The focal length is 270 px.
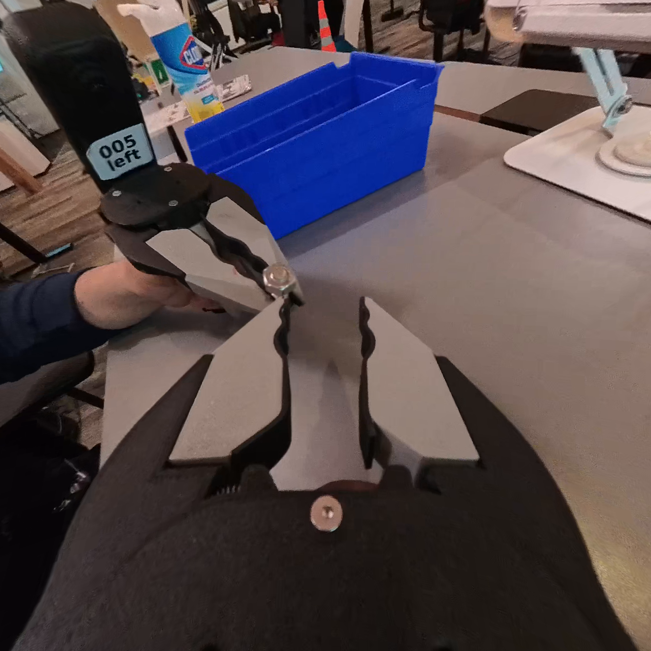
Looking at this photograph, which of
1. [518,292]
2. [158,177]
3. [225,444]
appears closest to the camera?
[225,444]

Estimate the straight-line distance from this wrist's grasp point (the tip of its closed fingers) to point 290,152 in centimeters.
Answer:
20.8

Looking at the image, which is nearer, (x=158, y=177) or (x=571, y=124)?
(x=158, y=177)

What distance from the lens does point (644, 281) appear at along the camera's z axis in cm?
20.6

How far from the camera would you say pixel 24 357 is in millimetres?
293

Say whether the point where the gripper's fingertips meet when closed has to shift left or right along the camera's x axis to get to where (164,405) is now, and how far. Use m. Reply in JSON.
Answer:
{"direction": "left", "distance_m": 0.044}

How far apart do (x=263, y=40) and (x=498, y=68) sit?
519.9 centimetres

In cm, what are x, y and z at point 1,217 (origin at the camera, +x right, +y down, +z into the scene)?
(-413.2, -137.3, 348.4)

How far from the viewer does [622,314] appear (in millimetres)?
196

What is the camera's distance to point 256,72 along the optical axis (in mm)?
1015

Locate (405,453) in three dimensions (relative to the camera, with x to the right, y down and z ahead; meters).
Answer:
(0.019, 0.030, 0.065)

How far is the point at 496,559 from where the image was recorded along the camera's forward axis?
44mm

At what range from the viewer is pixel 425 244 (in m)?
0.286

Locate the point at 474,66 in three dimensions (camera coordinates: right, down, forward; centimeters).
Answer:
(28.9, -50.2, 53.0)

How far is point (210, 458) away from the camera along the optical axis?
0.205ft

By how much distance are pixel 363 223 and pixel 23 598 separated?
47.8cm

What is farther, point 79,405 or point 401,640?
point 79,405

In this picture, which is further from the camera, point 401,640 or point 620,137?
point 620,137

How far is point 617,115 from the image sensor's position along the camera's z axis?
304 millimetres

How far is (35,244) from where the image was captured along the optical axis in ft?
8.894

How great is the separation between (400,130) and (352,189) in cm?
8.0

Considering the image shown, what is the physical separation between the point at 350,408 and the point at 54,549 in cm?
32.9

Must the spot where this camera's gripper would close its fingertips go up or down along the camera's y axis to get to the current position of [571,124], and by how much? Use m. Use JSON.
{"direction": "up", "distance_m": 0.233}

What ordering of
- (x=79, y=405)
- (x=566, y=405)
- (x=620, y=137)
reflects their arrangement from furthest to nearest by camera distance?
1. (x=79, y=405)
2. (x=620, y=137)
3. (x=566, y=405)

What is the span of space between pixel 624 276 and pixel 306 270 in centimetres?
27.3

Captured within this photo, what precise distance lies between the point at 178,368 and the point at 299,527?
0.266 m

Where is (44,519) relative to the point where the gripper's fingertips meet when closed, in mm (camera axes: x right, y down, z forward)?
(-288, 213, 127)
